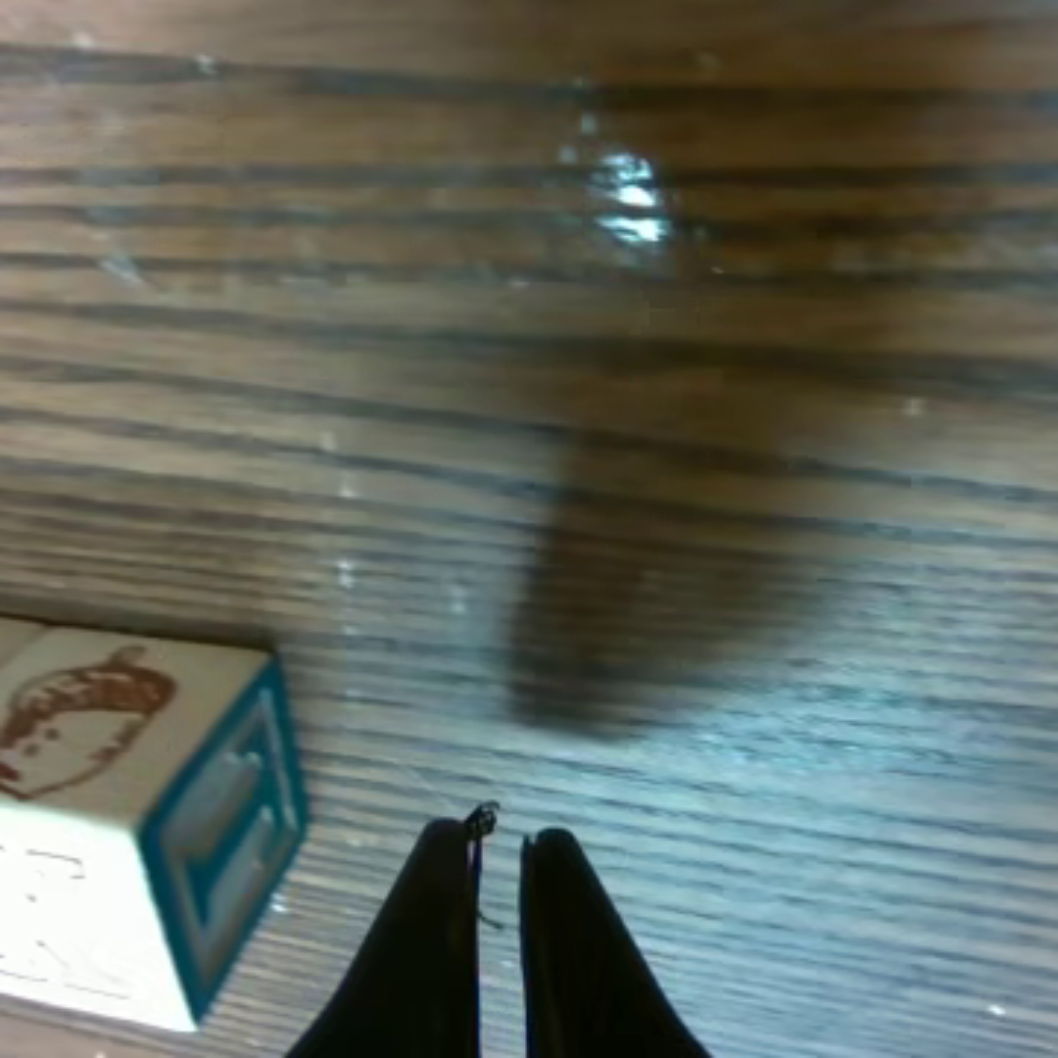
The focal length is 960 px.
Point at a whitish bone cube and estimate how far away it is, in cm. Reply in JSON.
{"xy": [95, 797], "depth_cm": 9.0}
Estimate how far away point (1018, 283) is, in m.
0.076
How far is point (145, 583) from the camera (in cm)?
11.1
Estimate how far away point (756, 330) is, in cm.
8.2
